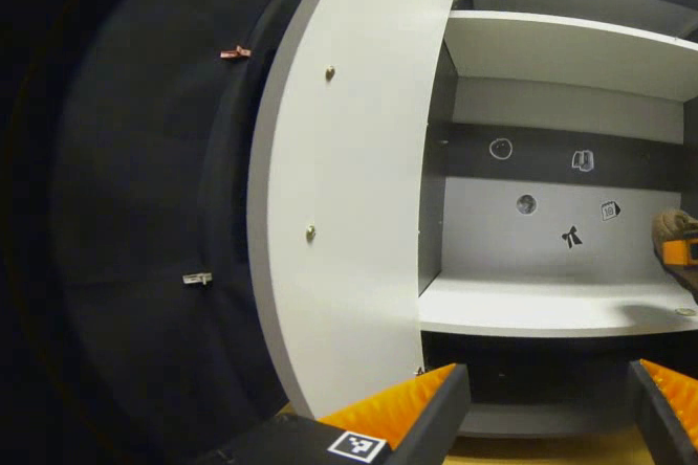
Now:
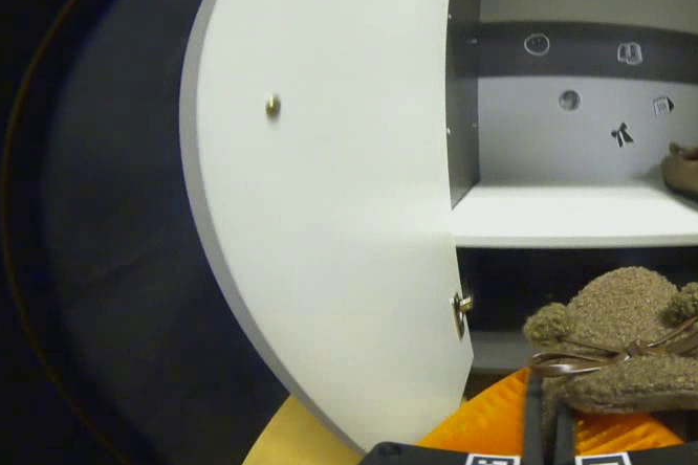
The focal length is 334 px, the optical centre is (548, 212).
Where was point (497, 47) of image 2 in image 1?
[465, 149]
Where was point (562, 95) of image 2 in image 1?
[520, 199]
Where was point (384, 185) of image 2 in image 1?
[371, 283]
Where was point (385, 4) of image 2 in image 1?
[381, 134]
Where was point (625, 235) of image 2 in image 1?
[564, 327]
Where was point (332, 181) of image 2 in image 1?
[340, 282]
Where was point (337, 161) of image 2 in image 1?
[344, 267]
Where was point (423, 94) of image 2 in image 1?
[403, 206]
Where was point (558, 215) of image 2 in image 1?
[508, 308]
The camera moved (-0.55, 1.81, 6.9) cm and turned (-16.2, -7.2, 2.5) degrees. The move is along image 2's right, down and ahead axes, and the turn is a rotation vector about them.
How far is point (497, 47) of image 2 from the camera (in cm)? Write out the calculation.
In image 1: (465, 149)
Lens distortion: too large to triangulate
Estimated depth: about 52.0 cm
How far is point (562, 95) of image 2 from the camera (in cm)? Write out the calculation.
In image 1: (520, 199)
Lens distortion: too large to triangulate
Estimated depth: about 55.4 cm
